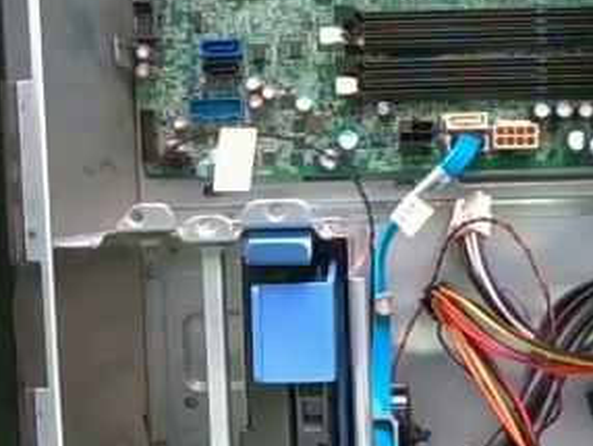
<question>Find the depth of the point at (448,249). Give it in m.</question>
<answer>approx. 0.36 m</answer>
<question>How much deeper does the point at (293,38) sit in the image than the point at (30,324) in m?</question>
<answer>approx. 0.14 m</answer>
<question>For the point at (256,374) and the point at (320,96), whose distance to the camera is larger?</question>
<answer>the point at (320,96)</answer>
